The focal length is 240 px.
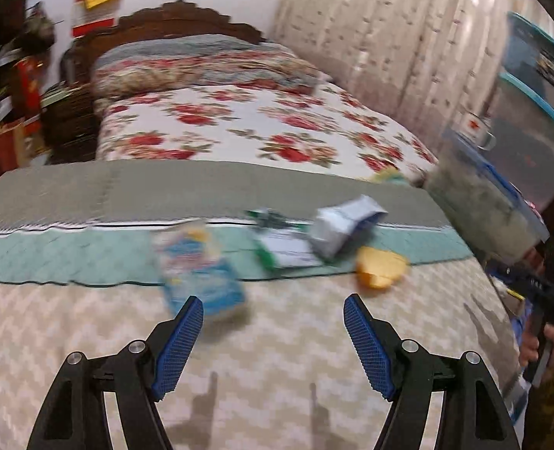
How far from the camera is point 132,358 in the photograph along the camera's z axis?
0.058m

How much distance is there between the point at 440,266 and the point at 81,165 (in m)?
0.656

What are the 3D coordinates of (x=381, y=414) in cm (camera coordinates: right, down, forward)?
(10.0, 17.6, 15.2)

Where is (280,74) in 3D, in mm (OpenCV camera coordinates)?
(24, -925, 1235)

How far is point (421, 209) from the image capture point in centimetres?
46.8

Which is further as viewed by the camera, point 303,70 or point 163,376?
point 303,70

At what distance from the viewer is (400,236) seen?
36.6 centimetres

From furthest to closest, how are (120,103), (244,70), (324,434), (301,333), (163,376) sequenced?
(244,70) > (120,103) > (301,333) > (324,434) > (163,376)

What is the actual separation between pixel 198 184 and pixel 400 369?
1.081 ft

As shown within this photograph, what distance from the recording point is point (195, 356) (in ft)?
0.525

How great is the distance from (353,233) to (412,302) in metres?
0.128

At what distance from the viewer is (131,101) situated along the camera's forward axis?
79.5 centimetres

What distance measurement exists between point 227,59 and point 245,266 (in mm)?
1597

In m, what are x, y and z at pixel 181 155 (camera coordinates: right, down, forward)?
(-0.220, -0.165, 0.503)

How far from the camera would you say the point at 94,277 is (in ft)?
0.574

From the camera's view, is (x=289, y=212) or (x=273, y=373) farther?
(x=289, y=212)

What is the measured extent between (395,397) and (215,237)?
237 millimetres

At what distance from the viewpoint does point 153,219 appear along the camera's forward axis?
0.256 m

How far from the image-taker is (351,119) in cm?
110.9

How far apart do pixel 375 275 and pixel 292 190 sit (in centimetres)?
19.4

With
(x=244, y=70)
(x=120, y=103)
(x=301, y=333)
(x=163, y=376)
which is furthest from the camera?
(x=244, y=70)

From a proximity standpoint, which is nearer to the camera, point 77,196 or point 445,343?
point 445,343

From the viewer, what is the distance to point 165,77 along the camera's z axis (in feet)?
2.971
